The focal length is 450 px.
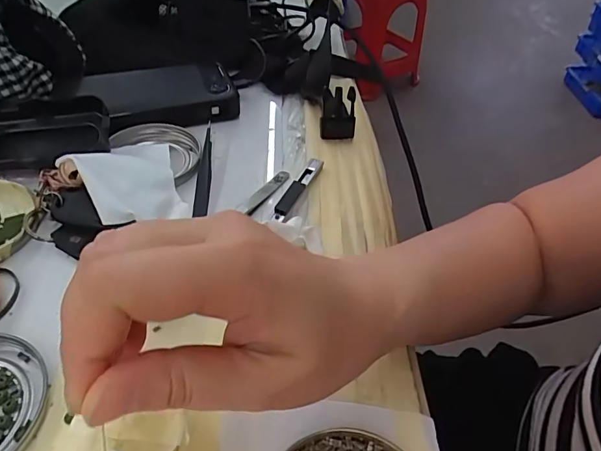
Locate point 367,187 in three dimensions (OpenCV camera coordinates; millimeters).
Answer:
(52, -30, 353)

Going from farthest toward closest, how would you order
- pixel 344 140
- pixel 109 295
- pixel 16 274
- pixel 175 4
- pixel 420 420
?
pixel 175 4 > pixel 344 140 > pixel 16 274 > pixel 420 420 > pixel 109 295

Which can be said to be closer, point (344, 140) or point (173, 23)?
point (344, 140)

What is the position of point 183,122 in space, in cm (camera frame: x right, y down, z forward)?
(-10.5, -9.2, 39.5)

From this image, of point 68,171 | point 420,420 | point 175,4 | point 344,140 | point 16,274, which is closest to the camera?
point 420,420

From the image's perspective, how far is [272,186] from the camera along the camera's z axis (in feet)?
1.14

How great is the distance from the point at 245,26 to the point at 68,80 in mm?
196

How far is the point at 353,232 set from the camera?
12.37 inches

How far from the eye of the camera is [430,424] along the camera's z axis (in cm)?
23.1

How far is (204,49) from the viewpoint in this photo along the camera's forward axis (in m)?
0.49

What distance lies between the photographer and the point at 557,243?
0.29 meters

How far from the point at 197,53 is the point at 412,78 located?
190.0cm

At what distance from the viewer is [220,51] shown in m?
0.48

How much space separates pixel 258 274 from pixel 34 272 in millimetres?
205

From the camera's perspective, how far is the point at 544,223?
0.30 meters

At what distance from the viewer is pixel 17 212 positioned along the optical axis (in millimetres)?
309

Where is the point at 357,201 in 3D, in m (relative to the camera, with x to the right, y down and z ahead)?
(0.042, -0.018, 0.335)

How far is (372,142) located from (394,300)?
0.751ft

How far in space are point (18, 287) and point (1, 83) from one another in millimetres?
186

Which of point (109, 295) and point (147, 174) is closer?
point (109, 295)

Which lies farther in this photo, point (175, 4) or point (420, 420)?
point (175, 4)

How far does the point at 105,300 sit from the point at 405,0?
83.09 inches

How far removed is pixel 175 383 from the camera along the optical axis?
137 millimetres
